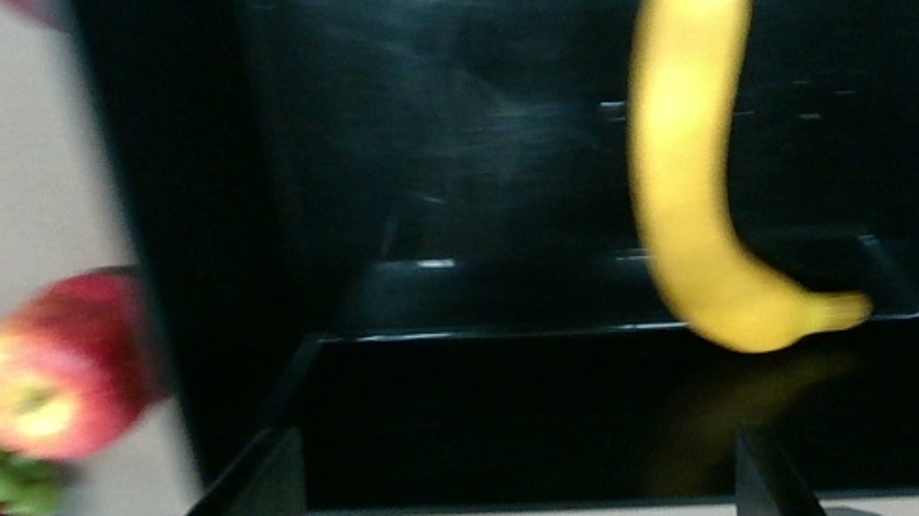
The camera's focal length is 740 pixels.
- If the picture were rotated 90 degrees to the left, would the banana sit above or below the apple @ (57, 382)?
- above
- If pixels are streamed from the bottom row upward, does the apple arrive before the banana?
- yes
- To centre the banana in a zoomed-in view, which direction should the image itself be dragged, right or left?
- left
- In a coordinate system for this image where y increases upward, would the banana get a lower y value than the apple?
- no
